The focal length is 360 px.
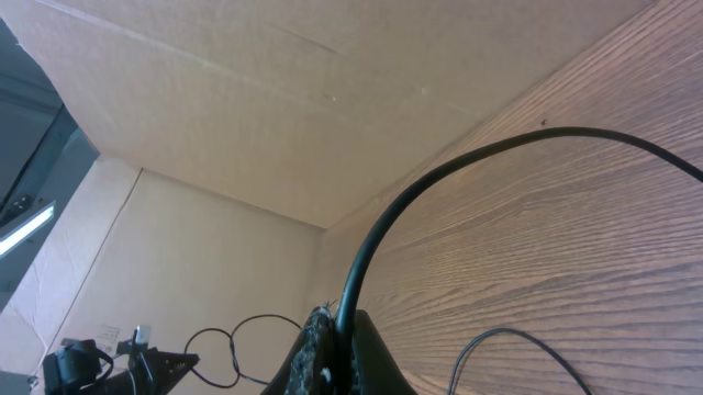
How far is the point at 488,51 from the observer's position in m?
0.436

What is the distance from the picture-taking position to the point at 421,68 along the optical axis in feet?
1.601

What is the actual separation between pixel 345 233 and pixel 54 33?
0.772 metres

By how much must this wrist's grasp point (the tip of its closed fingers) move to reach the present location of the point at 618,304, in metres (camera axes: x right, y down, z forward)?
(0.224, 0.056, 0.198)

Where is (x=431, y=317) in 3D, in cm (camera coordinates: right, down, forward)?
(12.3, 18.2, 52.8)

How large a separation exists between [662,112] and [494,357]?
0.290 metres

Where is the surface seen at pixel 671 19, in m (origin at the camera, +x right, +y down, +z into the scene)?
(0.296, -0.161, 0.324)

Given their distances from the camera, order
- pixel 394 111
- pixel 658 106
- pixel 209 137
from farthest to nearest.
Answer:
pixel 209 137, pixel 394 111, pixel 658 106

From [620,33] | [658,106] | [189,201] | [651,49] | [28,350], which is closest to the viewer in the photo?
[658,106]

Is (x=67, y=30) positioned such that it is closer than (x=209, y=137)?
Yes

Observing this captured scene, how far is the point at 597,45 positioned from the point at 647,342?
1.017 ft

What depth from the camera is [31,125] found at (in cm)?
310.3

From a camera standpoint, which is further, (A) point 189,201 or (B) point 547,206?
(A) point 189,201

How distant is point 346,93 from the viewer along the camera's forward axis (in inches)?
22.53

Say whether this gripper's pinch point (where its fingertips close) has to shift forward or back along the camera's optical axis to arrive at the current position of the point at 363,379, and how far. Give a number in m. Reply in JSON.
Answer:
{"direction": "back", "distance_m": 0.035}

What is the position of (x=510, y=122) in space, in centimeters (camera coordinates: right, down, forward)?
(22.6, -10.2, 49.5)

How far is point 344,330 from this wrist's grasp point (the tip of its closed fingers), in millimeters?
16

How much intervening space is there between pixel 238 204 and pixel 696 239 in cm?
122.8

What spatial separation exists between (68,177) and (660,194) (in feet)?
13.414

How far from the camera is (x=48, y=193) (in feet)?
10.329

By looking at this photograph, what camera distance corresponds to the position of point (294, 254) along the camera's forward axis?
1315mm

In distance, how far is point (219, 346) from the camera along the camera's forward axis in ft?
3.694

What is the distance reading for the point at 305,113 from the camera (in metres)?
0.648

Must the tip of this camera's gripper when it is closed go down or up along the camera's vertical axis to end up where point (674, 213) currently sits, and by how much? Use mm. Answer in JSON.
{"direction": "up", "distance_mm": 21}

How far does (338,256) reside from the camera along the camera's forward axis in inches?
41.09

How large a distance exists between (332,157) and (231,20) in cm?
36.3

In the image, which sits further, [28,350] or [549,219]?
[28,350]
